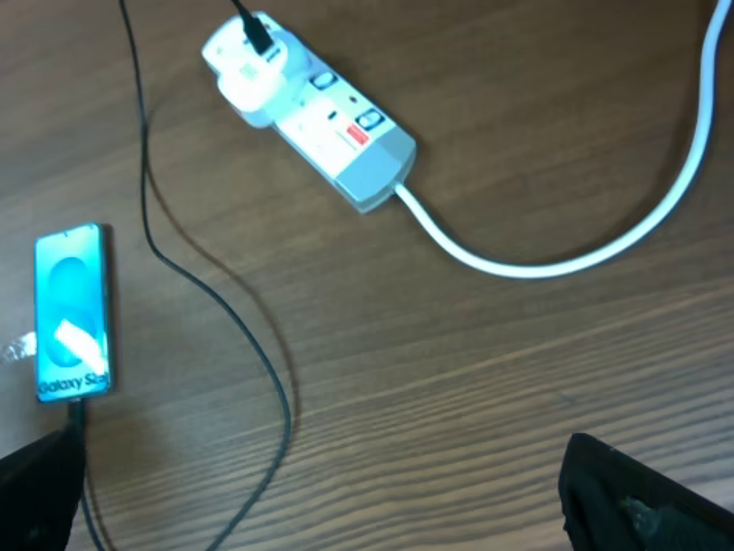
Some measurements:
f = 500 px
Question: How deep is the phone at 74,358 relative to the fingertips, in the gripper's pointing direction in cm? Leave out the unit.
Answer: 26.3

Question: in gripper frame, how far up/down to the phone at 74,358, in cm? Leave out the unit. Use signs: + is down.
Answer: 15.8

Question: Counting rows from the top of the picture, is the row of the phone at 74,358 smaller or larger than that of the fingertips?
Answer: smaller

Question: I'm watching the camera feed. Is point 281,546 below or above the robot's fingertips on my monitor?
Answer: below

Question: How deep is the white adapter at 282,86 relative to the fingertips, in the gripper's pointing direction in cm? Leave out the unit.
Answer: 32.3

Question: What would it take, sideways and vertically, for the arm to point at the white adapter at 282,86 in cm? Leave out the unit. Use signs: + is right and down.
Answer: [-3.2, -4.5]

